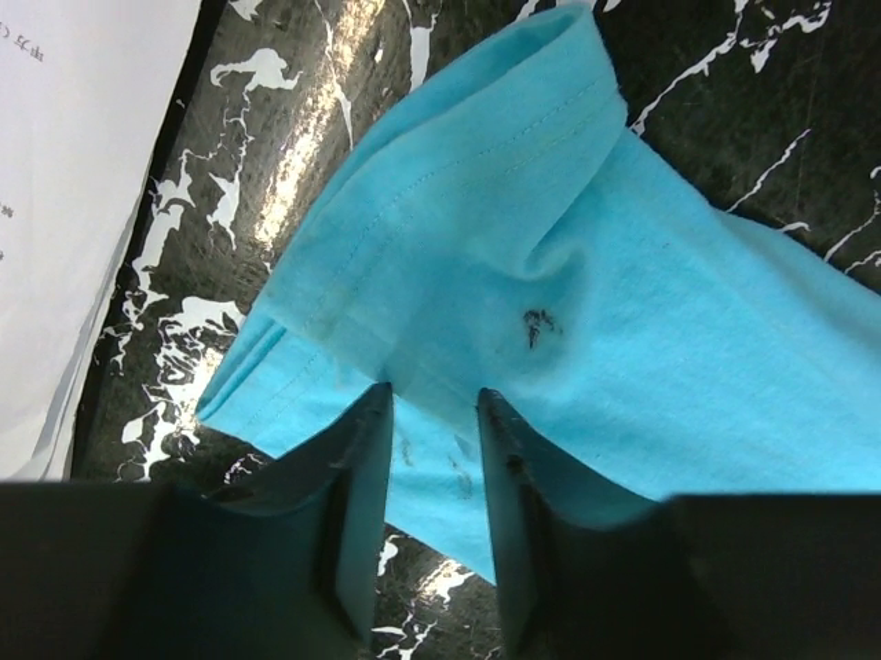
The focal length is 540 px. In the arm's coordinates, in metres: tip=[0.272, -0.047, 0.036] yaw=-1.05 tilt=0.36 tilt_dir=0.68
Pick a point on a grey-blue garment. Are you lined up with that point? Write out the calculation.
Grey-blue garment: at (503, 244)
Spot straight below the gripper: (438, 381)
Offset right in the image ≈ 0.017 m
Offset up in the image ≈ 0.043 m
Image right, in the arm's axes = (cos(yaw), sin(yaw)) = (cos(-1.05), sin(-1.05)) = (0.498, -0.867)
Image up, in the arm's axes = (-sin(yaw), cos(yaw)) = (0.867, 0.498)
Move = offset right × image right + offset up × image up = 0.017 × (0.498, -0.867) + 0.043 × (0.867, 0.498) = (0.046, 0.007) m
Goal = tip + move = (0.272, -0.047) + (0.046, 0.007) = (0.318, -0.040) m
Length of the move = √(0.046² + 0.007²) = 0.047 m
Lined up (within 0.02 m)? 0.047 ≥ 0.02, so no
